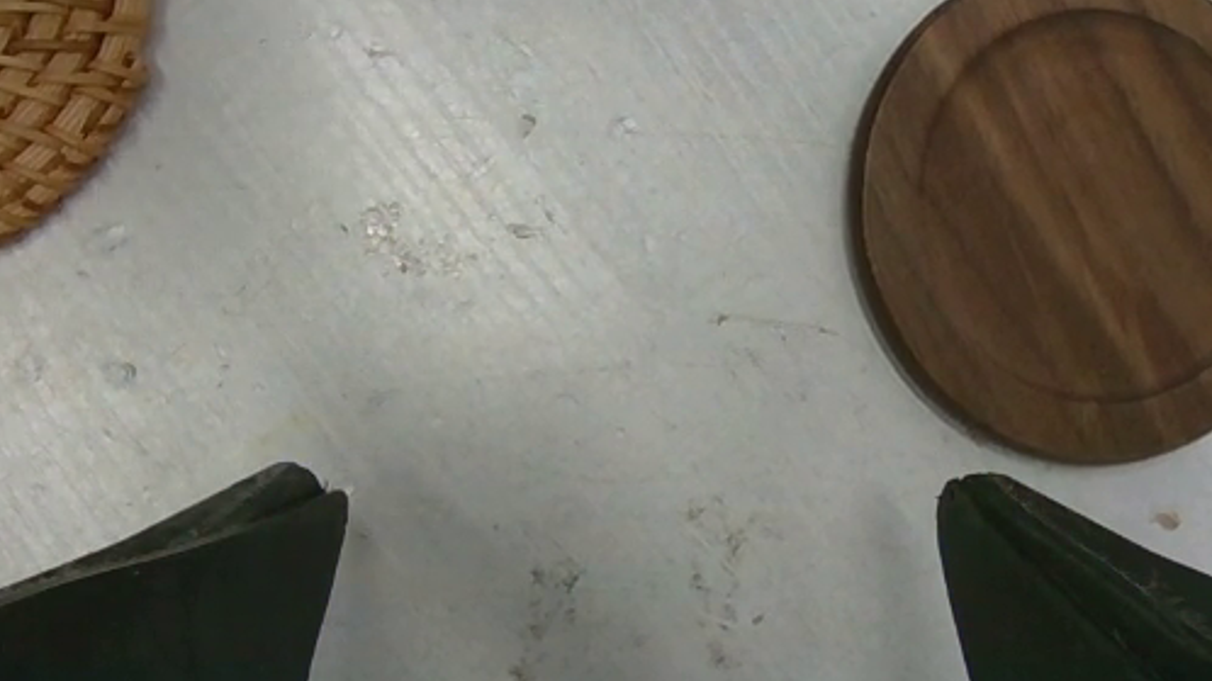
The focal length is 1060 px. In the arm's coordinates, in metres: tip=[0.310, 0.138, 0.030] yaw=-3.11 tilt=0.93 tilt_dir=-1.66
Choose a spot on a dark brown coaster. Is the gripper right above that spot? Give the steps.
Dark brown coaster: at (1089, 181)
Spot straight below the gripper: (609, 486)
Gap right in the image ≈ 0.084 m
Gap up in the image ≈ 0.053 m
Image right, in the arm's axes = (cos(yaw), sin(yaw)) = (cos(-3.11), sin(-3.11)) = (-1.000, -0.032)
Image up, in the arm's axes = (-sin(yaw), cos(yaw)) = (0.032, -1.000)
Move = gap right × image right + gap up × image up = 0.084 × (-1.000, -0.032) + 0.053 × (0.032, -1.000) = (-0.082, -0.056) m
Goal = tip + move = (0.310, 0.138) + (-0.082, -0.056) = (0.228, 0.082) m
Distance to move = √((-0.082)² + (-0.056)²) = 0.099 m
Lined up (within 0.02 m)? 0.099 ≥ 0.02, so no
